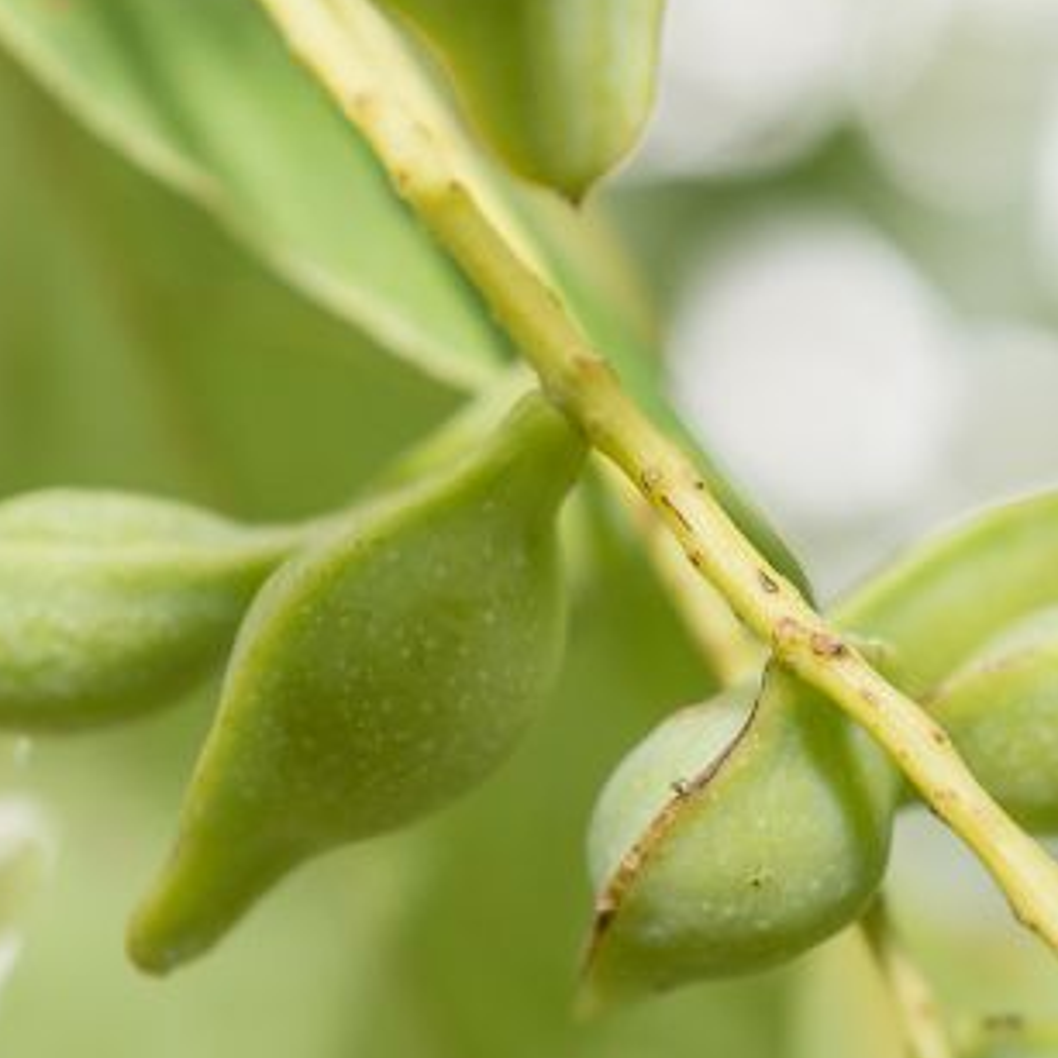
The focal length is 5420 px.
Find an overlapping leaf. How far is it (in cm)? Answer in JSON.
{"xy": [115, 1], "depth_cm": 22.2}
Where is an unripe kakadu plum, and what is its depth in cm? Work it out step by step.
Location: (373, 677)
Opposite edges: (146, 966), (573, 435)
Span in pixels = √((573 − 146)² + (966 − 435)²) = 681 px
Physical span ≈ 2.2 cm
Distance from the camera = focal length × physical span / span in pixels = 5420 × 2.2 / 681 = 17.5 cm
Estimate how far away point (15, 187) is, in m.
0.266
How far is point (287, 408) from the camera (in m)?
0.256
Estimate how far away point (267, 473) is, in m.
0.258
